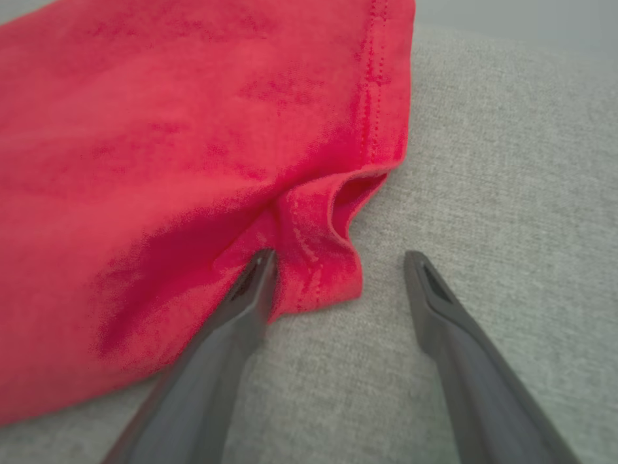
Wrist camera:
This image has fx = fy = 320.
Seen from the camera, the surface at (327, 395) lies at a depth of 8.0 centimetres.
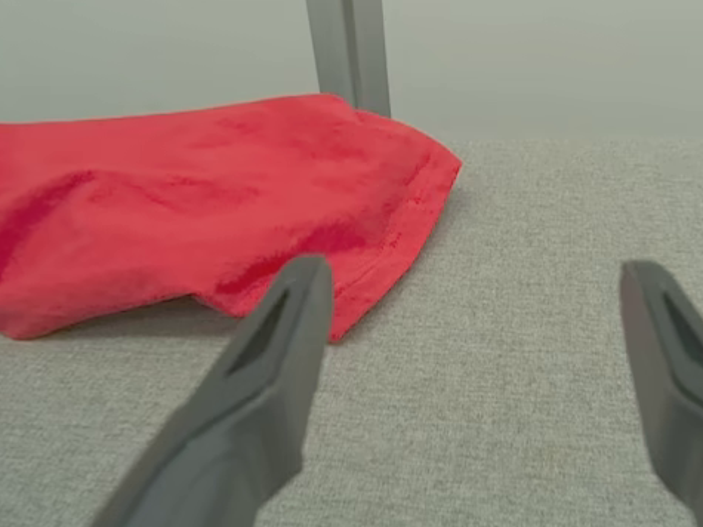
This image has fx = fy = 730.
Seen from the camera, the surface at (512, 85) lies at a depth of 74.3 centimetres.
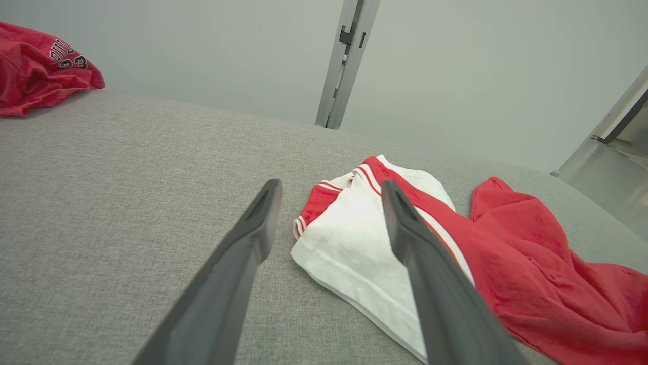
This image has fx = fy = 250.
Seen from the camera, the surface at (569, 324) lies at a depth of 17.0 centimetres.
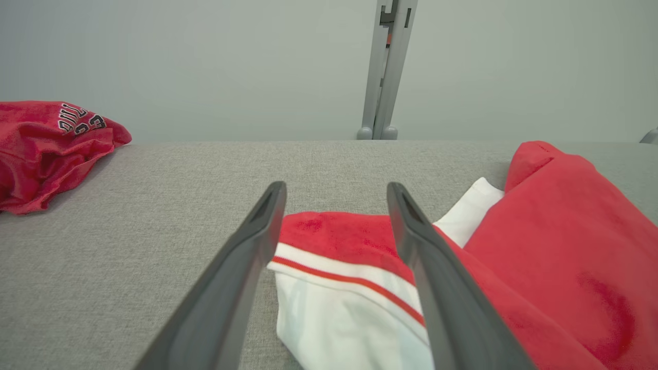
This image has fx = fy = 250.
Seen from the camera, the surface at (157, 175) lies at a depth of 26.4 centimetres.
